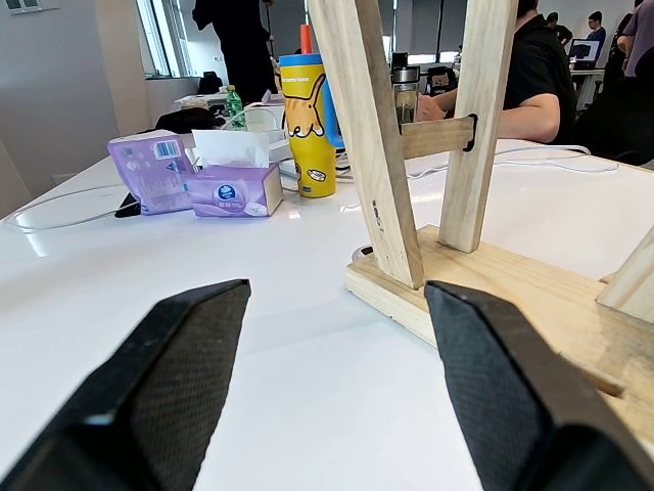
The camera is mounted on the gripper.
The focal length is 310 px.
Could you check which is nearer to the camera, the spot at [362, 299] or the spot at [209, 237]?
Depth-wise, of the spot at [362, 299] and the spot at [209, 237], the nearer is the spot at [362, 299].
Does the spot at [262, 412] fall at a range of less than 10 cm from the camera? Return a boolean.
False
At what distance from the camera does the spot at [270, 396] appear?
The depth of the spot at [270, 396] is 21.1 cm.
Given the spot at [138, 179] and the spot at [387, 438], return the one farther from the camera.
Between the spot at [387, 438] and the spot at [138, 179], the one that lies farther from the camera is the spot at [138, 179].
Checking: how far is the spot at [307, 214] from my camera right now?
The depth at the spot at [307, 214] is 48.1 cm.
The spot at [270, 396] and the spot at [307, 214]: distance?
From the spot at [270, 396] to the spot at [307, 214] it is 31.9 cm.
